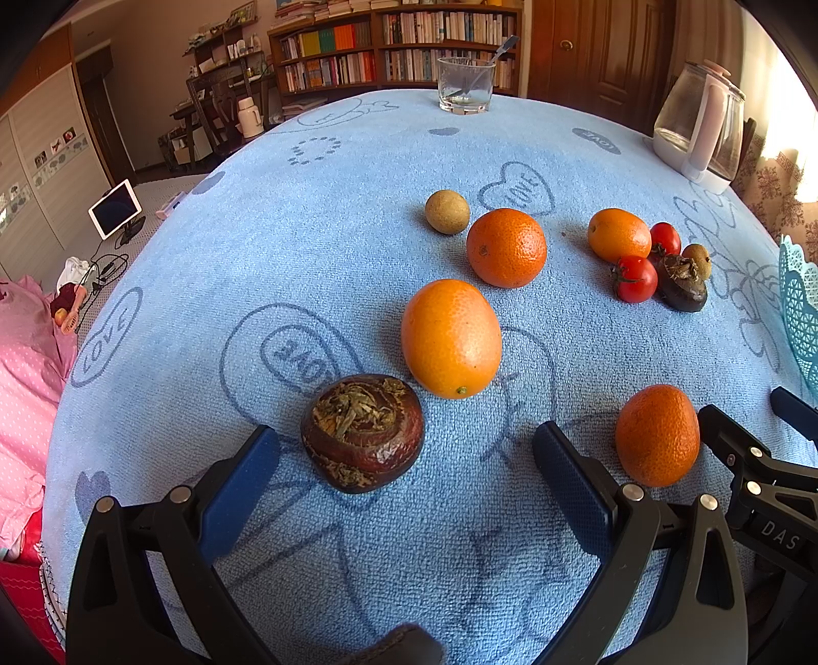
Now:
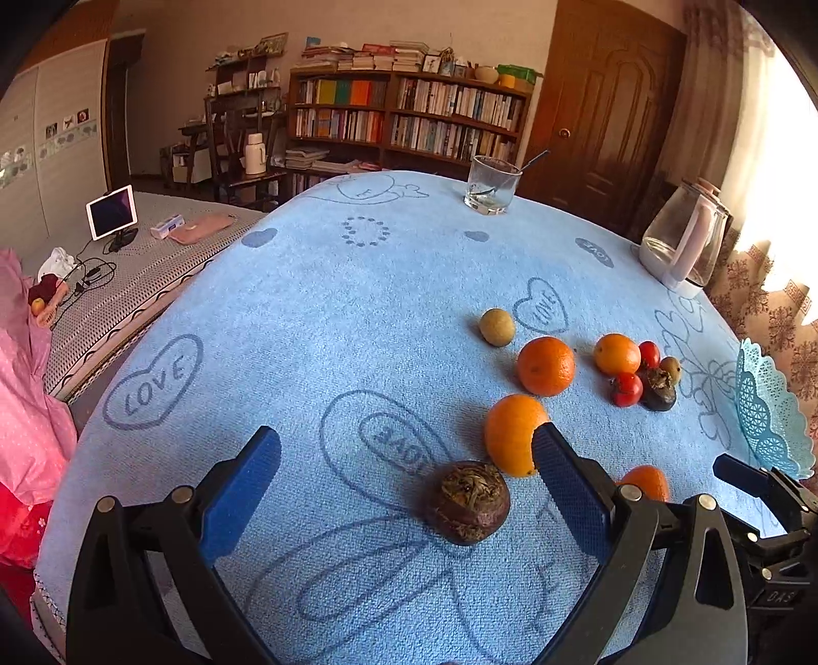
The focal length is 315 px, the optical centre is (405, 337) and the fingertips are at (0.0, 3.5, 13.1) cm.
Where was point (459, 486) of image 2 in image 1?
[330, 407]
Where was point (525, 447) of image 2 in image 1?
[440, 350]
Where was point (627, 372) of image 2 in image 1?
[633, 254]
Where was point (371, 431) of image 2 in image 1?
[273, 347]
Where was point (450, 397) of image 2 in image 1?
[374, 297]
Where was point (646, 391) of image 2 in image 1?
[663, 282]
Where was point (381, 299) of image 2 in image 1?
[315, 208]
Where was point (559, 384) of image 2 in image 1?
[519, 266]
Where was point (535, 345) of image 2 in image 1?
[484, 220]
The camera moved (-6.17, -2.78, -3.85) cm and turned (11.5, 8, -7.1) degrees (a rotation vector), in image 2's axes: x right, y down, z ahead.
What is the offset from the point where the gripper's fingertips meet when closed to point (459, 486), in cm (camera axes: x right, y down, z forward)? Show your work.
In image 1: (330, 407)
Lens distortion: small
With the camera's turn undone = (330, 407) rotated by (-11.5, -8, 7.1) degrees = (261, 468)
Disparity in x = 261 - 459 = -198 px
Pixels from centre = 261 - 405 = -144 px
Depth = (focal length × move right - pixels from centre × move ahead) / disparity = (315 × (-6.17) - (-144) × (-3.85)) / (-198) = (-1943.55 - 554.4) / (-198) = -2497.95 / (-198) = 12.6 cm
Right of the camera ≈ 2.4 cm
Down from the camera ≈ 6.5 cm
Offset = (right, down, depth) - fingertips = (2.4, 6.5, 12.6) - (0.0, 3.5, 13.1) = (2.4, 3.0, -0.5) cm
Between the fingers? no
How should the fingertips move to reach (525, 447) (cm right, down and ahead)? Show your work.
In image 1: (440, 350)
Lens distortion: too large to triangulate
Depth by eye ≈ 13.7 cm
Right of the camera ≈ 5.7 cm
Down from the camera ≈ 5.3 cm
Offset = (right, down, depth) - fingertips = (5.7, 5.3, 13.7) - (0.0, 3.5, 13.1) = (5.7, 1.8, 0.6) cm
Between the fingers? no
